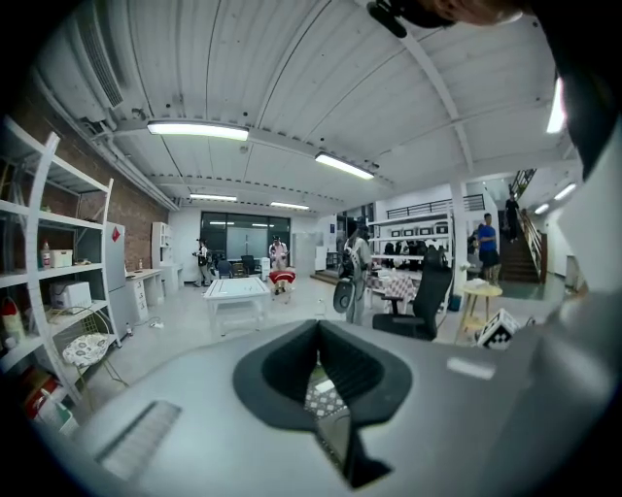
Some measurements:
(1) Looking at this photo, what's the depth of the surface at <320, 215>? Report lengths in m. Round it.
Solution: 5.4 metres
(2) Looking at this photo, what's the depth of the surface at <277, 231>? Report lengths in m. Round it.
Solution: 5.2 metres
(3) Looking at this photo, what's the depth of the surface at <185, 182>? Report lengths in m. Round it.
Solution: 2.6 metres
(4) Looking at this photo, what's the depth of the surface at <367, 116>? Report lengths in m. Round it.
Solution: 1.5 metres
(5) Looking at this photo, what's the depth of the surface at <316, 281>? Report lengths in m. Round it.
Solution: 5.2 metres
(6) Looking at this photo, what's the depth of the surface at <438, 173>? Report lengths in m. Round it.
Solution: 2.5 metres
